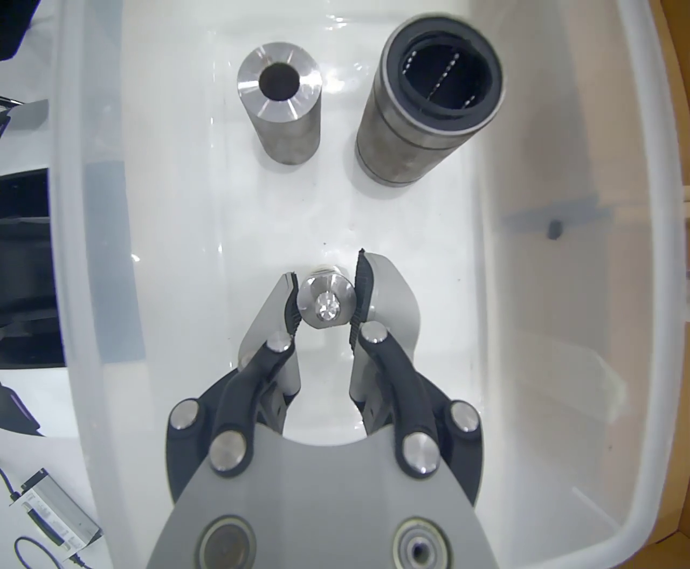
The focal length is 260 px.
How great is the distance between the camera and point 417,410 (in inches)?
2.56

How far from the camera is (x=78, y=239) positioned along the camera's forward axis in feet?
0.220

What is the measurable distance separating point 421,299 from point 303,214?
0.096 metres

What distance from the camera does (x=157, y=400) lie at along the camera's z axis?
164 mm

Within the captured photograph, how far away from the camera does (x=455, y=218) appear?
0.170 metres

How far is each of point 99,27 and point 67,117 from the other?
0.169m

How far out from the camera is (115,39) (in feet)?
0.497

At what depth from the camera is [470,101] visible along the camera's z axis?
105 millimetres

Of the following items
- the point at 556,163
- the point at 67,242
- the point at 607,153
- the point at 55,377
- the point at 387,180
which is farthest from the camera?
the point at 55,377

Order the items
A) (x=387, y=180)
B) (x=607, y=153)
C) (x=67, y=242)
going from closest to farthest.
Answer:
1. (x=67, y=242)
2. (x=607, y=153)
3. (x=387, y=180)

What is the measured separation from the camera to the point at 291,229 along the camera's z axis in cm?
16.5

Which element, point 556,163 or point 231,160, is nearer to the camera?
point 556,163

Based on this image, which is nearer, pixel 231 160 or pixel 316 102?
pixel 316 102

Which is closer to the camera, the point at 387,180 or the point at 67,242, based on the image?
the point at 67,242

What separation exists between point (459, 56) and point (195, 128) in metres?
0.151

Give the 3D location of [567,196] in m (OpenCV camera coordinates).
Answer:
(0.105, -0.035, 0.110)

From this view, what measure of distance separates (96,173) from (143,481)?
0.685ft

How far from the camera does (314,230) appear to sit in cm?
16.6

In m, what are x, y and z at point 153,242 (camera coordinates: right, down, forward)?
(-0.115, -0.020, 0.159)

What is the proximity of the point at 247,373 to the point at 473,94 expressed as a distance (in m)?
0.137

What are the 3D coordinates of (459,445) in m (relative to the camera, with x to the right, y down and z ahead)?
(0.031, 0.044, 0.063)

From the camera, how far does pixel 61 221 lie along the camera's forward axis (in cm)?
6.5

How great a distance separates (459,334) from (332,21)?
0.224 meters
